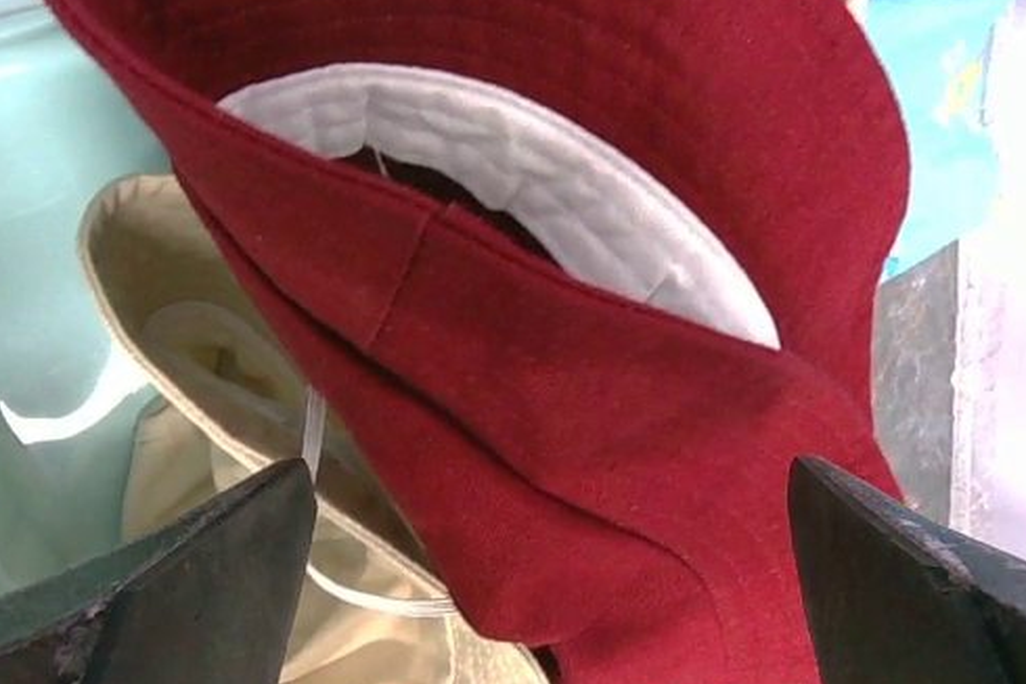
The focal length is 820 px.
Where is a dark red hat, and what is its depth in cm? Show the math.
Pixel: (585, 448)
Edges: (302, 366), (838, 2)
Span in pixels = √((838 - 302)² + (366 - 2)²) = 648 px
True span ≈ 12.6 cm
Distance from the camera = focal length · true span / span in pixels = 820 · 12.6 / 648 = 15.9 cm
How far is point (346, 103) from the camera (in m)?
0.16
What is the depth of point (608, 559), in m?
0.17
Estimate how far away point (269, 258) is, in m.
0.12
